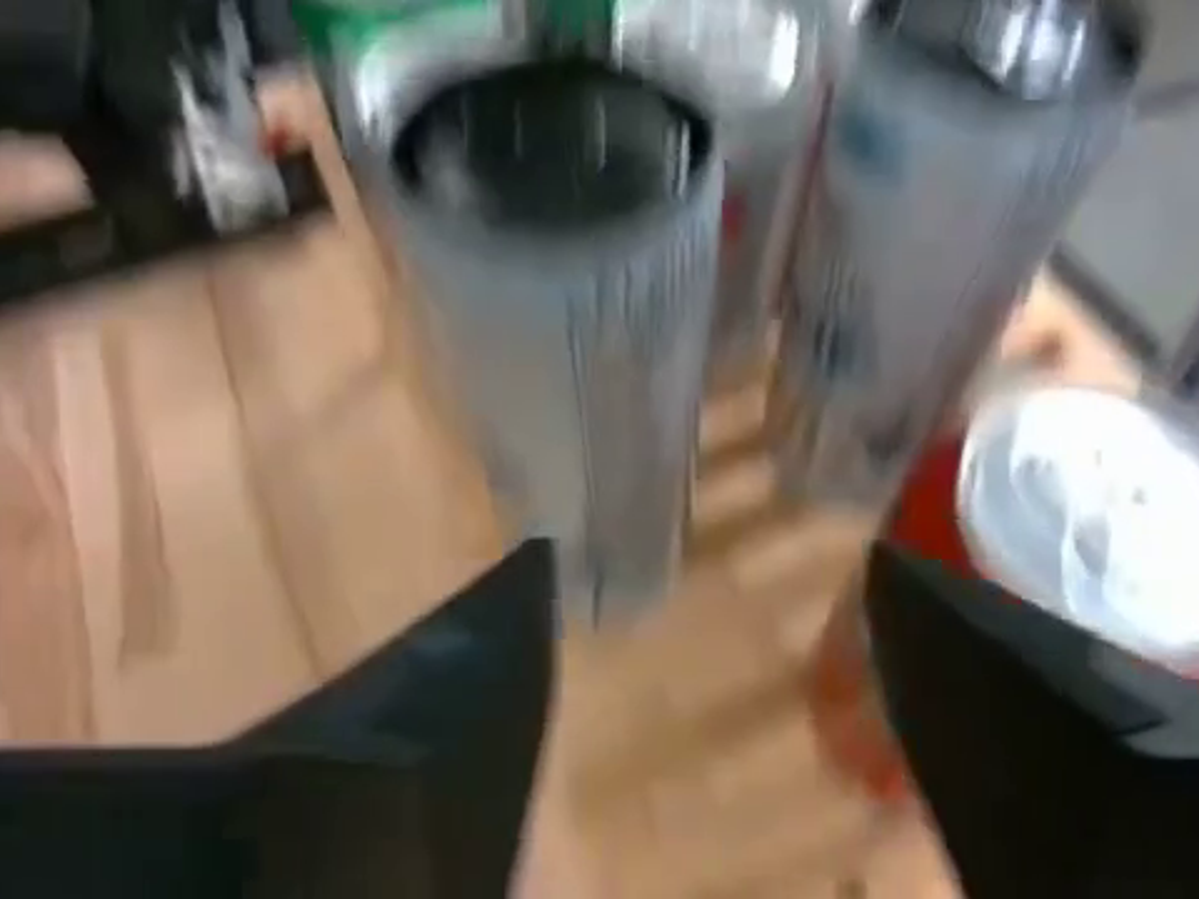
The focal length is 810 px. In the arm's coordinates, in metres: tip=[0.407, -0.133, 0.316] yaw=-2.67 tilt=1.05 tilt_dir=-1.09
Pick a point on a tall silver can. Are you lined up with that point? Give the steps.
Tall silver can: at (980, 91)
Spot straight below the gripper: (702, 845)
Error right in the picture: about 0.049 m
Error up in the picture: about 0.087 m
Picture right, in the arm's axes = (cos(yaw), sin(yaw)) = (cos(-2.67), sin(-2.67)) = (-0.891, -0.454)
Picture up, in the arm's axes = (-sin(yaw), cos(yaw)) = (0.454, -0.891)
Move = error right * picture right + error up * picture up = 0.049 * (-0.891, -0.454) + 0.087 * (0.454, -0.891) = (-0.004, -0.100) m
Goal = tip + move = (0.407, -0.133) + (-0.004, -0.100) = (0.403, -0.233) m
Distance to move = sqrt((-0.004)^2 + (-0.100)^2) = 0.100 m
Lined up (within 0.02 m)? 0.100 >= 0.02, so no
